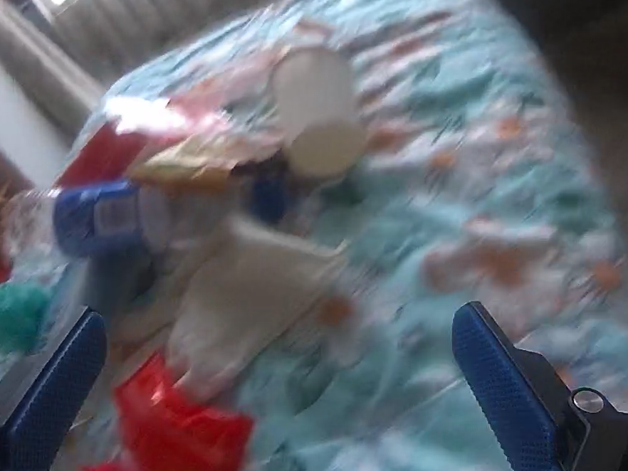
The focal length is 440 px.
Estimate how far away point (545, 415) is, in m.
0.062
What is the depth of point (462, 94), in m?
0.291
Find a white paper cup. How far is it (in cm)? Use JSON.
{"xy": [311, 79], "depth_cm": 31.5}
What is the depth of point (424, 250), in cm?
23.3
